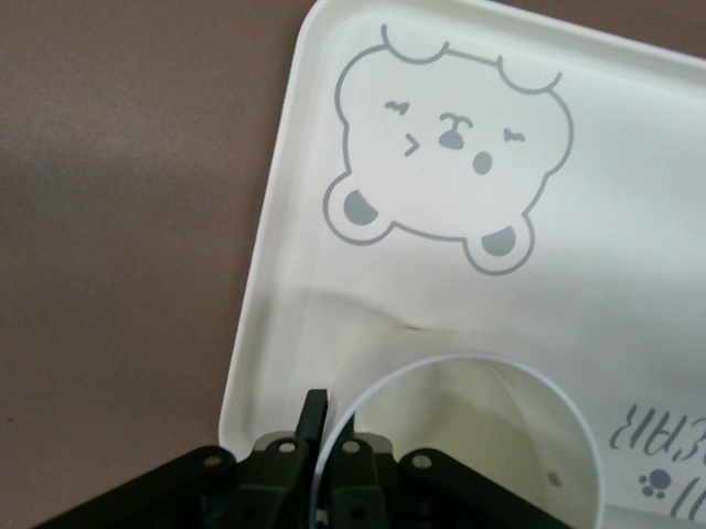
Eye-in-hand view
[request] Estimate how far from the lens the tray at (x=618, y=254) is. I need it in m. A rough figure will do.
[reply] 0.19 meters.
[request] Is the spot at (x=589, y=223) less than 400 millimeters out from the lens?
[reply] Yes.
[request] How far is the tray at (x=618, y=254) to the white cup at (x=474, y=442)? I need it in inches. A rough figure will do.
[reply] 4 inches.
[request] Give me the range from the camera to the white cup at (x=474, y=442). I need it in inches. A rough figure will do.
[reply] 7 inches.
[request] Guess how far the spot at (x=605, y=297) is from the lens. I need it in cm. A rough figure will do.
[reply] 19 centimeters.
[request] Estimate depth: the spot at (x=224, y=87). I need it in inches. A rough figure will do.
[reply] 7 inches.
